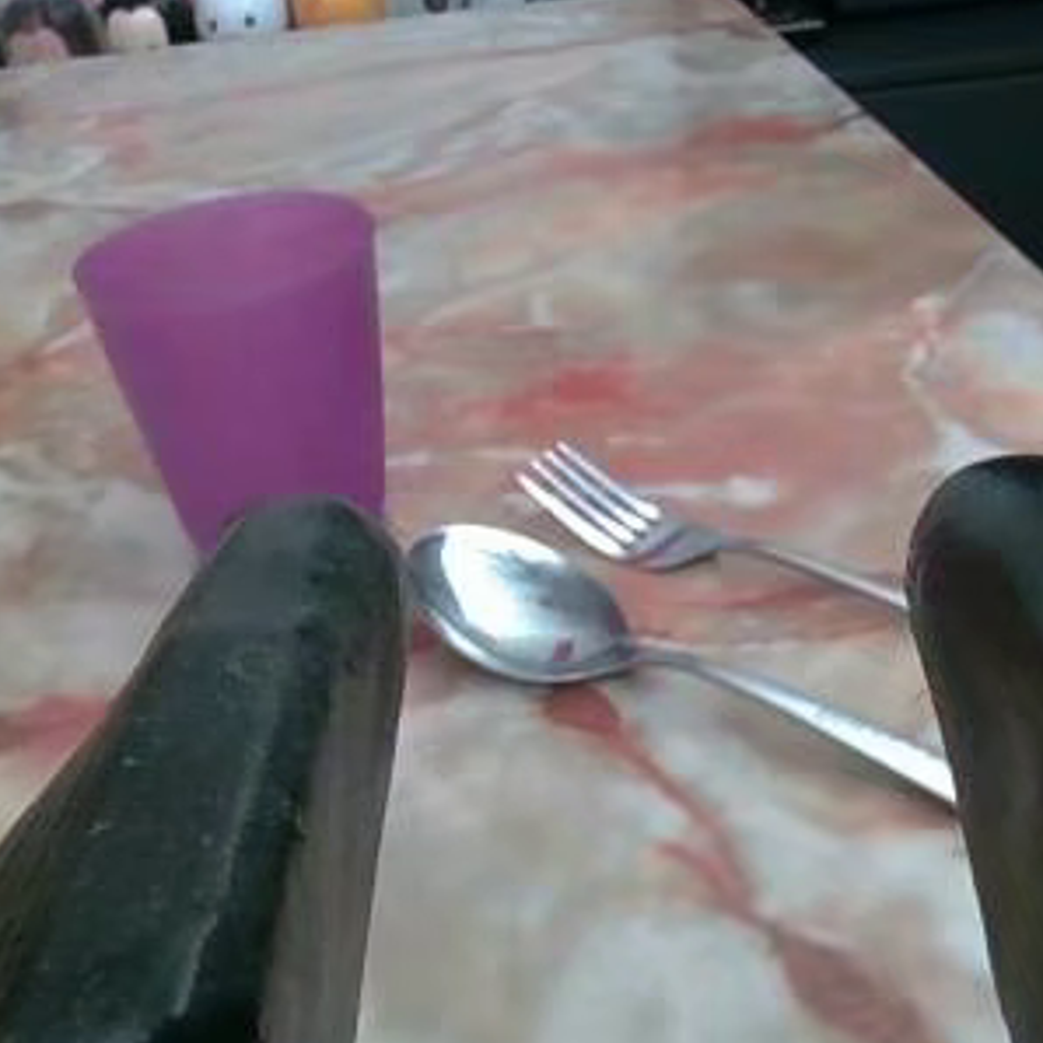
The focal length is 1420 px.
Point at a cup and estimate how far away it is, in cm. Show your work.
Position in the image: (239, 316)
Opposite edges: (123, 395), (379, 337)
Size in pixels = √((379 - 123)² + (395 - 337)²) = 262 px
Real size ≈ 6.4 cm
Distance from the camera = focal length · real size / size in pixels = 1420 · 6.4 / 262 = 34.7 cm
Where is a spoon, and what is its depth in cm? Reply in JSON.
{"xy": [502, 596], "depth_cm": 31.8}
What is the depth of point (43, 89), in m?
0.88
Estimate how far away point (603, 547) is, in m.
0.36
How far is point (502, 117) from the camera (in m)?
0.73
